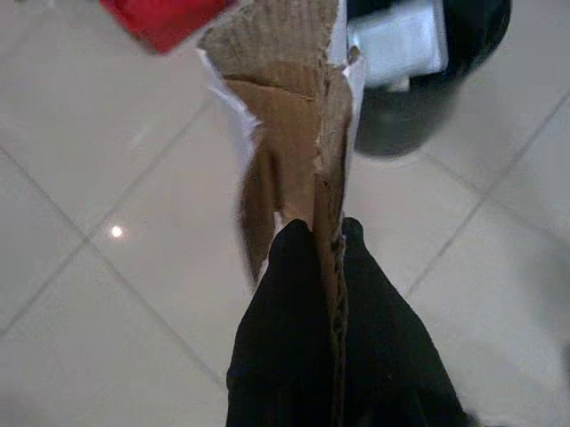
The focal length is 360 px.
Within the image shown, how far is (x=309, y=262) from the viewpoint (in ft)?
0.24

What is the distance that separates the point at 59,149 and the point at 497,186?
97.4 centimetres

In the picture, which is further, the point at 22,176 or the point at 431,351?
the point at 22,176

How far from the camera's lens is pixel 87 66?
890 mm

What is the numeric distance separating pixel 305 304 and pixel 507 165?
0.77m

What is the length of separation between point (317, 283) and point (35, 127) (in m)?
1.05

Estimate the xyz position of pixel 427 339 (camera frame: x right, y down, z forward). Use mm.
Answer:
(25, 23, 65)

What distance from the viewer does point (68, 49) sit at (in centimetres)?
91.0

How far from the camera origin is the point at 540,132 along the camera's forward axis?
0.70 meters

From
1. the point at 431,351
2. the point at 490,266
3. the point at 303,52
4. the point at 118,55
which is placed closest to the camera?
the point at 431,351

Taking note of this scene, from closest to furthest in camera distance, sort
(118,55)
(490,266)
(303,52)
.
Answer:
(303,52), (490,266), (118,55)

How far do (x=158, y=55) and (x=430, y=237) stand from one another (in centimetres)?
74.6

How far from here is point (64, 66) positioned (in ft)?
2.96

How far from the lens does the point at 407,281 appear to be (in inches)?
26.77

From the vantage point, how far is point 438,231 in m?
0.69

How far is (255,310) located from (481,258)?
70.8 cm

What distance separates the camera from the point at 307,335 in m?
0.06

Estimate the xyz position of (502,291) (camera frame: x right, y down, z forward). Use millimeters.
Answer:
(389, 143, 648)

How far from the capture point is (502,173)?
2.290 feet

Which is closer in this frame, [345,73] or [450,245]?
[345,73]

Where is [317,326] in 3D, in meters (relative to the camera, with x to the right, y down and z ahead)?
(0.005, 0.020, 0.063)

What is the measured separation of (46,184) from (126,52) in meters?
0.37

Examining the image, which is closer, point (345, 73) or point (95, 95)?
point (345, 73)
